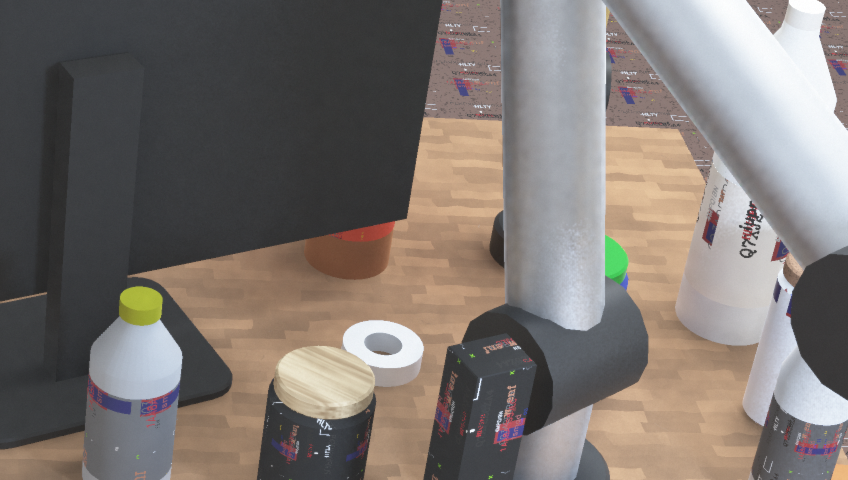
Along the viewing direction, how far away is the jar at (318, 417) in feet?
4.8 ft
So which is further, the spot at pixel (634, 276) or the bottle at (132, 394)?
The spot at pixel (634, 276)
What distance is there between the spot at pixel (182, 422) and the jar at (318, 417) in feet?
0.6 ft
